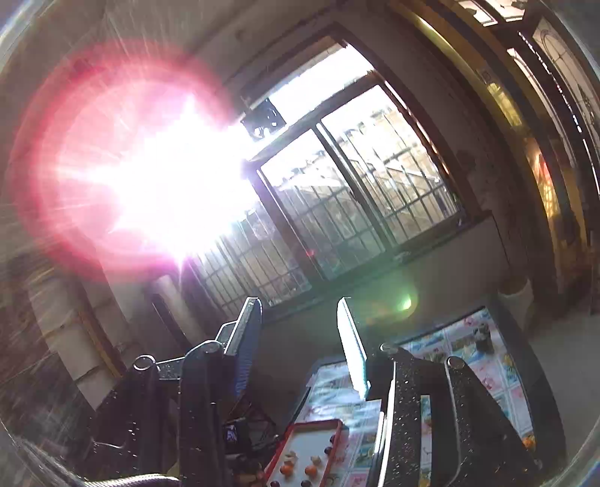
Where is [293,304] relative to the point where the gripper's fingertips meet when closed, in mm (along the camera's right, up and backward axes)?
(-31, -456, -1797)

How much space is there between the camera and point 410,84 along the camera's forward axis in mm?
1131

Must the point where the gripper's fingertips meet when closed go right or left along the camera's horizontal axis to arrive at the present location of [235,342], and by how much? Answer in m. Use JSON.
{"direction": "left", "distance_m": 0.025}

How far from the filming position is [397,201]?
1522 mm

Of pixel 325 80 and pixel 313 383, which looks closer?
pixel 313 383

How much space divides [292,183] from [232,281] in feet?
3.851

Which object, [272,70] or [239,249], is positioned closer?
[272,70]

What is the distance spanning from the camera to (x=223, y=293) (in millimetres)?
2386

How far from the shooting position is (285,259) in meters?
2.018

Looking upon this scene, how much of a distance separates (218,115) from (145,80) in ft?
2.483

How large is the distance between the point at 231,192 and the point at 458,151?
1.890m

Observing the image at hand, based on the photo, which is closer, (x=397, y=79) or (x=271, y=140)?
(x=397, y=79)

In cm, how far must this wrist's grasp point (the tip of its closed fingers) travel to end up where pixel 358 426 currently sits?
69.0

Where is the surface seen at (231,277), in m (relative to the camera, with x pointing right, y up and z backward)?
(-0.669, -0.315, -2.285)

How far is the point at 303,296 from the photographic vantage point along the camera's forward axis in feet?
6.217

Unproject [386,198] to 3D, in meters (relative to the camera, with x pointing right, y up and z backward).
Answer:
(0.635, 0.346, -1.545)

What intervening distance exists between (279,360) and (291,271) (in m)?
0.864

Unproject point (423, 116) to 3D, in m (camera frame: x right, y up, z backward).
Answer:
(0.831, 0.856, -1.170)

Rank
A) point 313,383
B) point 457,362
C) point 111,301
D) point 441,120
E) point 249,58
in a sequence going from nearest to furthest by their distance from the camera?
point 457,362 → point 313,383 → point 441,120 → point 249,58 → point 111,301

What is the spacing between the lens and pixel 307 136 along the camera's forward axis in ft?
5.422

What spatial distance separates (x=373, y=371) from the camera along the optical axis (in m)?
0.071

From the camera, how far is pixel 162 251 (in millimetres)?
2100

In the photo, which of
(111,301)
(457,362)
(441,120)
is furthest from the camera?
(111,301)

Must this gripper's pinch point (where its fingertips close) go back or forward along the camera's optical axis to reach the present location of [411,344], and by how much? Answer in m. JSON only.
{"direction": "forward", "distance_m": 0.625}

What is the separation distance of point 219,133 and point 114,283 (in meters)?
1.729

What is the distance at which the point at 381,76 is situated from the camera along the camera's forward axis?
123.8 centimetres

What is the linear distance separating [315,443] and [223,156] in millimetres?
2133
